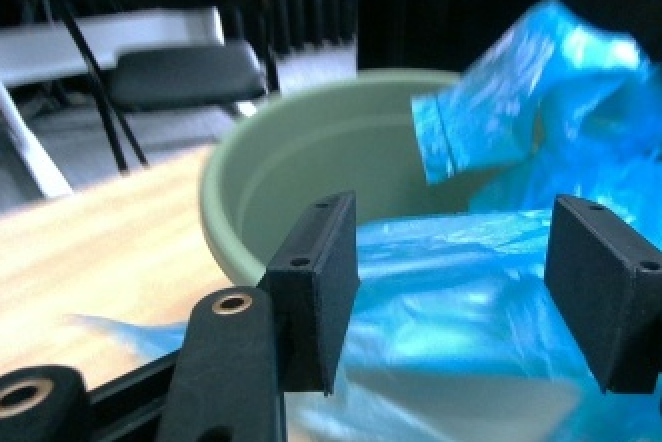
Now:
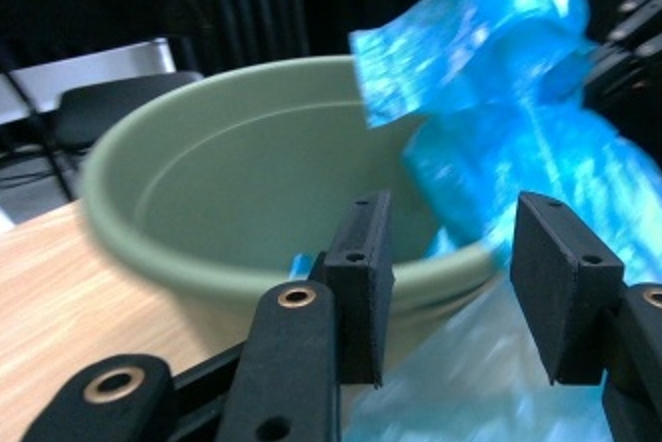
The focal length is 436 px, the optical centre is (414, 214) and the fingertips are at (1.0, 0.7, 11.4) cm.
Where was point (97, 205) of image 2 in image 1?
[213, 208]
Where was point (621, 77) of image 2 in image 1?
out of view
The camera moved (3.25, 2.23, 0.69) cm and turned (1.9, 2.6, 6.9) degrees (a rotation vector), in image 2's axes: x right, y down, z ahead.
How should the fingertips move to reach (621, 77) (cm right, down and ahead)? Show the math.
Match in image 1: out of view, so can't triangulate
Depth ≈ 21.9 cm
Right of the camera ≈ 10.5 cm
Down from the camera ≈ -7.0 cm
From the fingertips = (right, down, depth) − fingertips = (10.5, -7.0, 21.9) − (1.0, 0.7, 11.4) = (9.5, -7.7, 10.5) cm
Is that point where the fingertips would close? no
